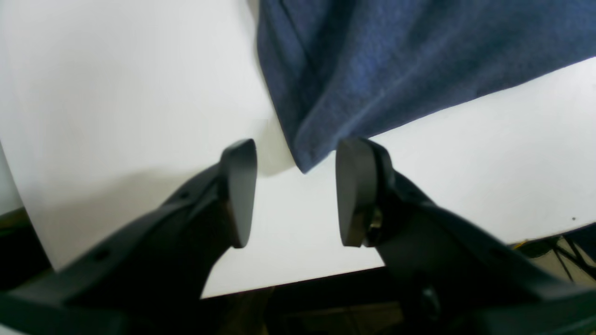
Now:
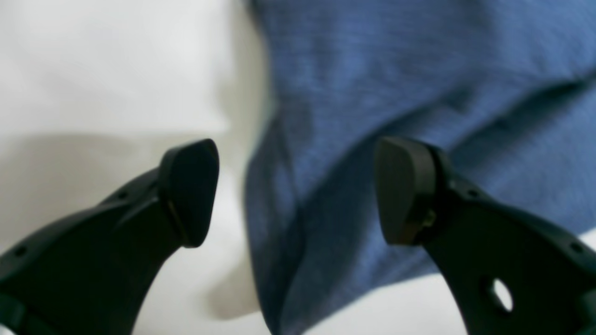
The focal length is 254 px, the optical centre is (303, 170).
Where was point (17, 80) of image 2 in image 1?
[92, 20]
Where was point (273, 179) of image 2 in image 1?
[277, 31]
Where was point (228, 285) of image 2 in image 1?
[266, 146]
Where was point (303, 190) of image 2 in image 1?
[308, 34]
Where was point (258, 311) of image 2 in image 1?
[297, 167]
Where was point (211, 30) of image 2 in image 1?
out of view
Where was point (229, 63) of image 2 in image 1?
out of view
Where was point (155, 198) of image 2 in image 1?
on the gripper
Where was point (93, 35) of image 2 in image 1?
out of view
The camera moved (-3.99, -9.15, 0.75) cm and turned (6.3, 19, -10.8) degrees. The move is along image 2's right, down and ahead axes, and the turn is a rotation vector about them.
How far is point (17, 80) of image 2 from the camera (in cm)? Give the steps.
Same point in image 1: (92, 20)
Lens distortion: too large to triangulate
Depth ≈ 15.9 cm
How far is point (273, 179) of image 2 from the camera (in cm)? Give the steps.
Same point in image 1: (277, 31)
Lens distortion: small
Without the rotation = (277, 31) rotated by (-6.3, -19, 10.8) degrees = (216, 46)
Disparity in y = 46 − 179 = -133 px
Pixels from centre = 46 − 170 = -124 px
Depth = (focal length × move down − pixels from centre × move ahead) / disparity = (254 × (-9.15) − (-124) × 0.75) / (-133) = (-2324.1 − (-93)) / (-133) = -2231.1 / (-133) = 16.8 cm
